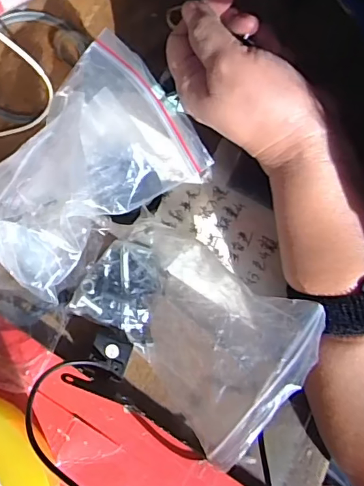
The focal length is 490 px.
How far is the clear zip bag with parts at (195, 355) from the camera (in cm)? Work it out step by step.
Endpoints: (108, 247), (287, 400)
Actual span ≈ 13.0 cm
Span in the image = √((287 − 108)² + (400 − 247)²) = 235 px
Depth = focal length × actual span ÷ span in the image = 490 × 13.0 ÷ 235 = 27.1 cm
